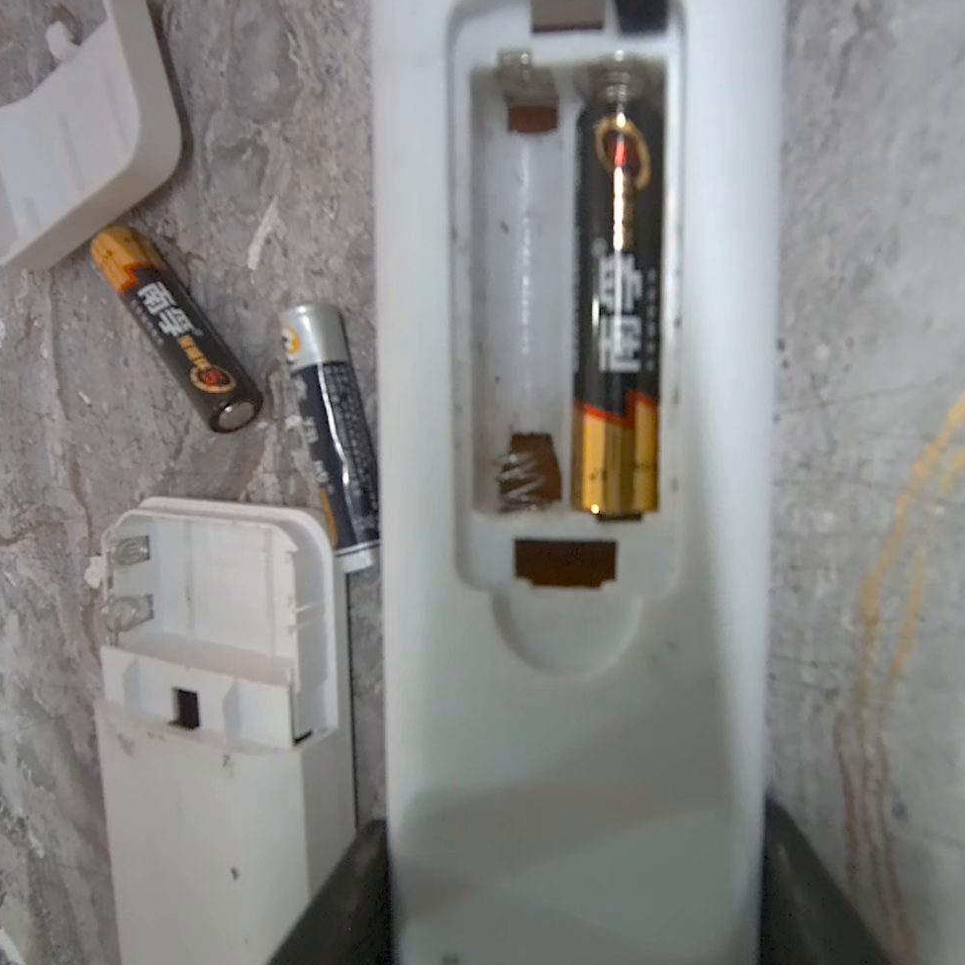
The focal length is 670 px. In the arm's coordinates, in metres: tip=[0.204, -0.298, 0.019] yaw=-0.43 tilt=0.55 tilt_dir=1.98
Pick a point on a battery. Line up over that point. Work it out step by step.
Battery: at (210, 376)
Going straight down, the gripper lands at: (563, 858)
Gap right in the image ≈ -0.071 m
Gap up in the image ≈ 0.063 m
Image right, in the arm's axes = (cos(yaw), sin(yaw)) = (cos(-0.43), sin(-0.43)) = (0.909, -0.417)
Image up, in the arm's axes = (-sin(yaw), cos(yaw)) = (0.417, 0.909)
Move = gap right × image right + gap up × image up = -0.071 × (0.909, -0.417) + 0.063 × (0.417, 0.909) = (-0.038, 0.087) m
New position = tip + move = (0.204, -0.298) + (-0.038, 0.087) = (0.166, -0.211) m
Length of the move = √((-0.038)² + 0.087²) = 0.095 m
Lined up to begin with (within 0.02 m)? 0.095 ≥ 0.02, so no
